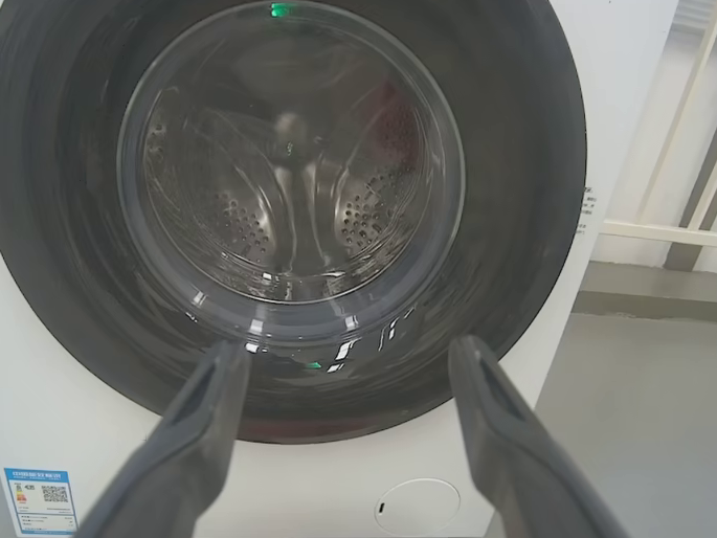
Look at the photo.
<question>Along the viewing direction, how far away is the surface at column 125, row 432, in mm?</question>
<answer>Roughly 505 mm from the viewpoint.</answer>
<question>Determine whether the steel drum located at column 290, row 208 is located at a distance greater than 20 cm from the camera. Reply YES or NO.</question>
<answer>YES.</answer>
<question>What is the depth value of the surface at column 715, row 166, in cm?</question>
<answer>Roughly 140 cm from the viewpoint.</answer>
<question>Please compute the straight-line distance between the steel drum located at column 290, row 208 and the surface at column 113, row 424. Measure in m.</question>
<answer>About 0.28 m, straight-line.</answer>
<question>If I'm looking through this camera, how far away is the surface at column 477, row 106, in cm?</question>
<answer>39 cm, roughly.</answer>
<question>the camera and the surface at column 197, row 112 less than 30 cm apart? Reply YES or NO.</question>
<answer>NO.</answer>
